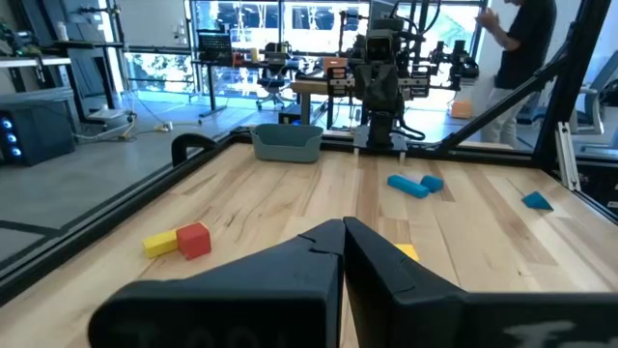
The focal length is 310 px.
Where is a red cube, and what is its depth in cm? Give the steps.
Location: (194, 235)
Edge pixels: (178, 246), (209, 235)
Size in the image = √((209 - 178)² + (246 - 235)²) = 33 px
Physical size ≈ 3.7 cm
Distance from the camera = focal length · physical size / size in the image = 310 · 3.7 / 33 = 34.8 cm
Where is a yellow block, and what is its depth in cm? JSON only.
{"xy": [159, 243], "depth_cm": 37.4}
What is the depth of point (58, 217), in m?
2.00
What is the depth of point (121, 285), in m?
0.33
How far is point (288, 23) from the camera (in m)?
4.16
